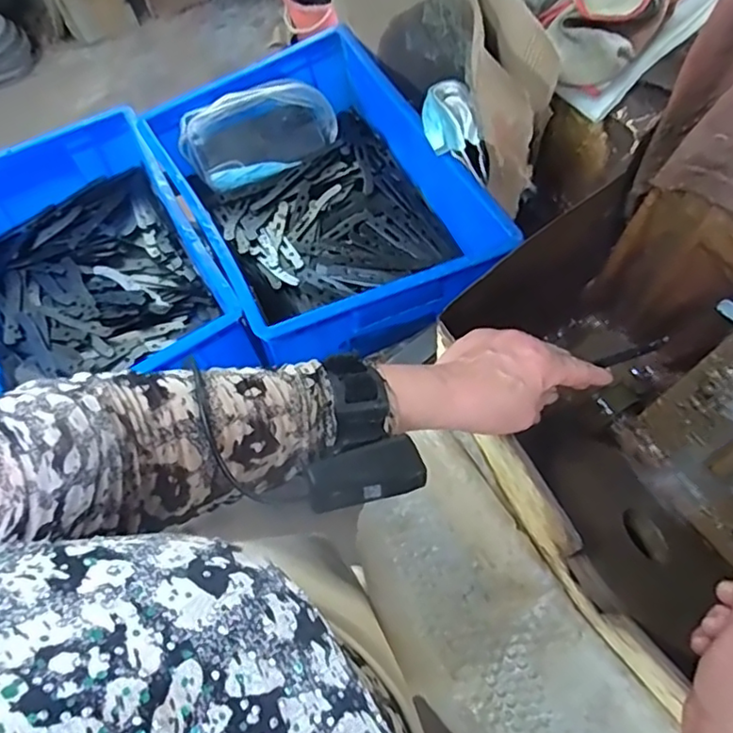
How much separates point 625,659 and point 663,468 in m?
0.189

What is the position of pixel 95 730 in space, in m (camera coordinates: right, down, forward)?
(-0.071, 0.096, 0.155)

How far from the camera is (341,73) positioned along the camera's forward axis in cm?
84.3

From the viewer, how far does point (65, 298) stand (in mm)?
753

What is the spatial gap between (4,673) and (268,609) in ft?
0.262

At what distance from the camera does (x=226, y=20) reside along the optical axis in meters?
2.140

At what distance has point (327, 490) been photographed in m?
0.352

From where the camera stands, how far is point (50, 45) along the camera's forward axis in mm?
2111

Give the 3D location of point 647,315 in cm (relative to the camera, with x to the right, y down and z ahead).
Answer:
(29.7, -5.4, 62.4)

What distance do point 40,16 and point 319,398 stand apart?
2.580 m

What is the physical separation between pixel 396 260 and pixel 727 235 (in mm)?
382

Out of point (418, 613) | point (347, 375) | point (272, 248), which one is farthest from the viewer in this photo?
point (272, 248)

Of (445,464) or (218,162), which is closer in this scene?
(445,464)

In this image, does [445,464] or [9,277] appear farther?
[9,277]

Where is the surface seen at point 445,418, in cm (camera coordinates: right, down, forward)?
(5.3, 3.5, 40.0)

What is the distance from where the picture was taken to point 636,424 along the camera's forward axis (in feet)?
1.903

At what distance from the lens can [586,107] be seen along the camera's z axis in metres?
0.533

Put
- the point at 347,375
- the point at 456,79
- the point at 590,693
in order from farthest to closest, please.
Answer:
the point at 456,79 > the point at 590,693 > the point at 347,375

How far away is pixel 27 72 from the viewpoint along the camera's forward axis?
210.3 cm

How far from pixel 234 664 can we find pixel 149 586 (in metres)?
0.038

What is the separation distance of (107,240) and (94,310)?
0.120 metres

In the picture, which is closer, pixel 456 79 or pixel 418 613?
pixel 418 613

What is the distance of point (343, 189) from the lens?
804 mm
